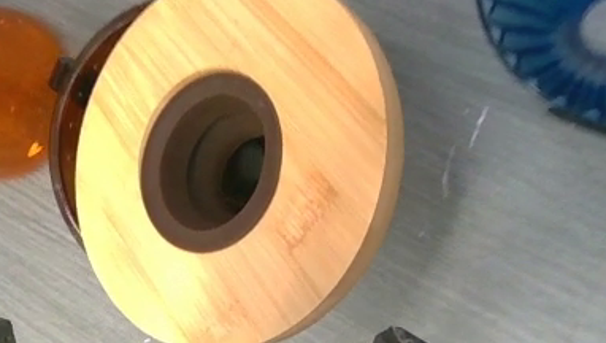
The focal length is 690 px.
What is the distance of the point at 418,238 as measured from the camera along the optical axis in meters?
0.298

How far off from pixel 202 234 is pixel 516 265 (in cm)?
14.0

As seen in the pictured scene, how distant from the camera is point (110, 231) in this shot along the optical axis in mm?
230

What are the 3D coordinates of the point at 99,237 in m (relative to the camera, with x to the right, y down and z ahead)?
(-0.071, 0.023, 0.232)

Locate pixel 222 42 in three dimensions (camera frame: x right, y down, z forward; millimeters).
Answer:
(-26, -40, 218)

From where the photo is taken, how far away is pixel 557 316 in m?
0.282

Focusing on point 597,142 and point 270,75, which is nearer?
point 270,75

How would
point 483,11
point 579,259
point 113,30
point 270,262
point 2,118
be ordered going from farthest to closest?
point 2,118, point 579,259, point 113,30, point 483,11, point 270,262

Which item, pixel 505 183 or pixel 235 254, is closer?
pixel 235 254

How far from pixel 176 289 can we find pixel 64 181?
73 millimetres

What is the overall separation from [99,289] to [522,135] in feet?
0.683

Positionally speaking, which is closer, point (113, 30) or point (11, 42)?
point (113, 30)

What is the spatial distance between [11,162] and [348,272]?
22.0 centimetres

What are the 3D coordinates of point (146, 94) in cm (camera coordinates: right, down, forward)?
(-5.3, -2.6, 23.1)

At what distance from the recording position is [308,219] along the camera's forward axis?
192 mm

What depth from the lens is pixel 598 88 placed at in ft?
0.812

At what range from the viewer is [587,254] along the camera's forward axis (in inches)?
11.08

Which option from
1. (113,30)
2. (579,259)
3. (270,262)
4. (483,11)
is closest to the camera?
(270,262)

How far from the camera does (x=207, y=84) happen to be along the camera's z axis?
0.222 metres

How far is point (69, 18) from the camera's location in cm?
35.1

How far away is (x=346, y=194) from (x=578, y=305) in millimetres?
142

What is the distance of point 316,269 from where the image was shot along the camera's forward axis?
0.615 ft

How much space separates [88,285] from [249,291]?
0.170 m
